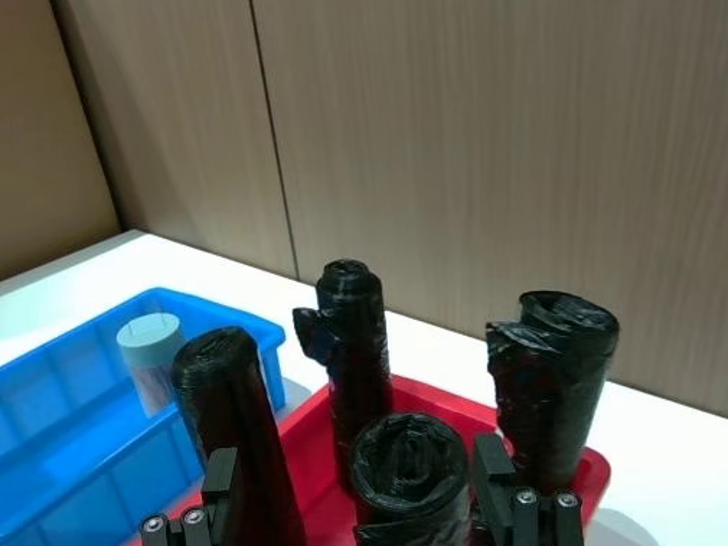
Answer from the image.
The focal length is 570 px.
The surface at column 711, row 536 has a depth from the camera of 33.7 centimeters.
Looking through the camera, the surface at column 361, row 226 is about 58.5 centimeters away.
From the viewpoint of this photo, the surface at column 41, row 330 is 64.6 centimeters away.
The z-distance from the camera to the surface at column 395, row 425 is 20.7 centimeters.
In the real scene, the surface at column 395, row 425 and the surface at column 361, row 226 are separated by 39.2 centimeters, point to point.
